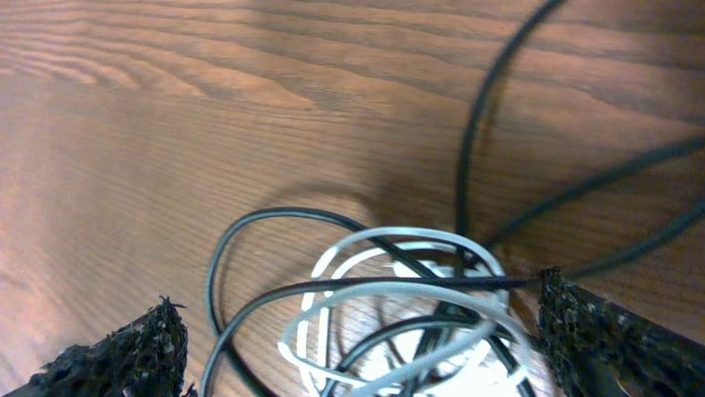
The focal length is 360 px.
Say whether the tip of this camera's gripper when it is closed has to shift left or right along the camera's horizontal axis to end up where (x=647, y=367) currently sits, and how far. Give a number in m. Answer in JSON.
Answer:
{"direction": "right", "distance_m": 0.050}

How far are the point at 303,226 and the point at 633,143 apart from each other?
0.465ft

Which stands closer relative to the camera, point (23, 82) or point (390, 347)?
point (390, 347)

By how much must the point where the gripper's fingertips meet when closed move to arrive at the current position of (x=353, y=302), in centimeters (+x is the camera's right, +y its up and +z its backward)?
(0.2, -1.4, -7.1)

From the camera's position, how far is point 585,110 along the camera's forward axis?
0.134 m

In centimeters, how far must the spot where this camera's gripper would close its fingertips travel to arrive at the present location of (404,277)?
6.0

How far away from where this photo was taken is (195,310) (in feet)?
0.689

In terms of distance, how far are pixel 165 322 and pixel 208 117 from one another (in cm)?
16.7

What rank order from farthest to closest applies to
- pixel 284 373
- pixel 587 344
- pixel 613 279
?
1. pixel 284 373
2. pixel 613 279
3. pixel 587 344

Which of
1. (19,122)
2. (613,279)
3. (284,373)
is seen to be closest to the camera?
(613,279)

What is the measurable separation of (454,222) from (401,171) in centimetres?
3.3

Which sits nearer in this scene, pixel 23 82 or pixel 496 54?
pixel 496 54

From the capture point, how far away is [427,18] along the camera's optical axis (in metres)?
0.167

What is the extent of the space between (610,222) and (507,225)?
34 mm

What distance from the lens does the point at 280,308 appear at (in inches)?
7.23

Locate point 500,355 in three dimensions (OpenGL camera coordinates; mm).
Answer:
(56, -58, -131)

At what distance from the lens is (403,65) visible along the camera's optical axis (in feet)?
0.557

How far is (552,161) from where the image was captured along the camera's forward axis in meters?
0.137

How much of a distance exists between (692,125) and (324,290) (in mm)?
151

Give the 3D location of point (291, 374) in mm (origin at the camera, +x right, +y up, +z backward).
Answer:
(-29, -88, -176)

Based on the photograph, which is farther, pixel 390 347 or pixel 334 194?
pixel 334 194

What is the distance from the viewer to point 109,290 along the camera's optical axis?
250 mm

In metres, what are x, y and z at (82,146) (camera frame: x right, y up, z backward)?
(-0.218, 0.041, -0.289)

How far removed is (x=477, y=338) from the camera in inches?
5.07

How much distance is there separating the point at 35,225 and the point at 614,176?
0.410 meters

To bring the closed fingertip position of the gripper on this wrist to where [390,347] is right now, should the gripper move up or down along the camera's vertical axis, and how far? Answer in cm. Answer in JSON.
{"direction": "down", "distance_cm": 3.1}

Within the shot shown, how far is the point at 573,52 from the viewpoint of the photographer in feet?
0.453
